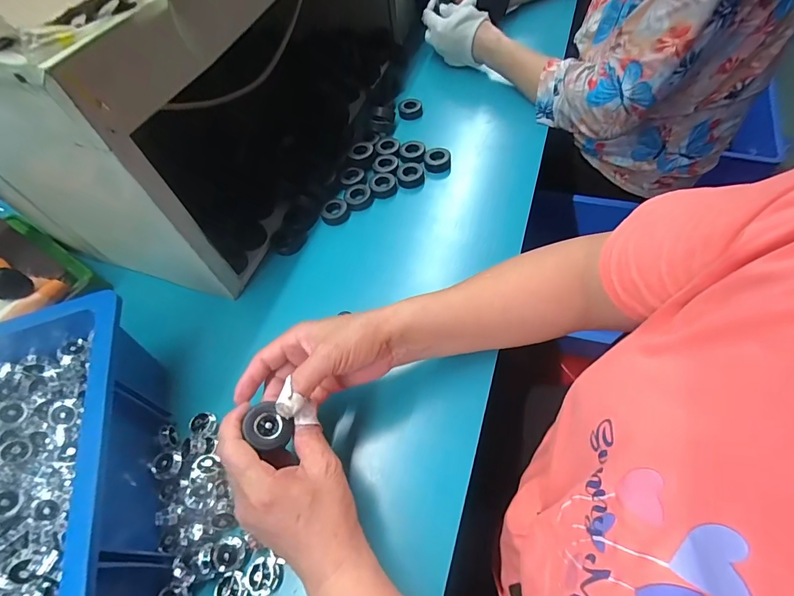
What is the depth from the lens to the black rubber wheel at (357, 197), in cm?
55.0
